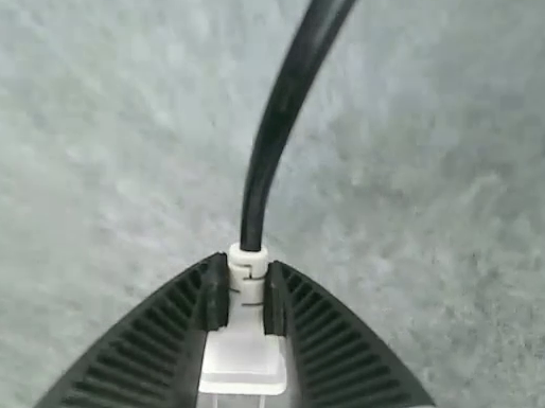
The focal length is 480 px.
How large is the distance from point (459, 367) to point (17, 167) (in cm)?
22.3

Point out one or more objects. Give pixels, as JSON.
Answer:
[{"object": "white two-prong plug", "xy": [241, 355]}]

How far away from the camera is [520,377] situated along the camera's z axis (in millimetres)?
243

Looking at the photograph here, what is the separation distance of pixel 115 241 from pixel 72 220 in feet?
0.064

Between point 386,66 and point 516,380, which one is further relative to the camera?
point 516,380

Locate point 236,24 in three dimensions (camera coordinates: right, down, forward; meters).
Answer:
(-0.014, -0.072, 0.191)

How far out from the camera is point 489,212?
0.722 ft

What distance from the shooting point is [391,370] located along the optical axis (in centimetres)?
8.9

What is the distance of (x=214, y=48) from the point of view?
19.3cm

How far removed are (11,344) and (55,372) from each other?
0.023 metres

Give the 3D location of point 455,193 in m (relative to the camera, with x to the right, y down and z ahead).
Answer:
(0.083, -0.005, 0.216)

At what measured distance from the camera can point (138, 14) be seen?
0.187 metres

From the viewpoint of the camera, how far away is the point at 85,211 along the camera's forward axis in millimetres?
206

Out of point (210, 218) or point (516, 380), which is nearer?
point (210, 218)

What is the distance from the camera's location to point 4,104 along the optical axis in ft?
0.632

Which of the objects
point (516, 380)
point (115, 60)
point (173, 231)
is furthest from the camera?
point (516, 380)

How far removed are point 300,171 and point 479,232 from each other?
0.090 m

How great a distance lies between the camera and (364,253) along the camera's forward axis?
0.221 meters
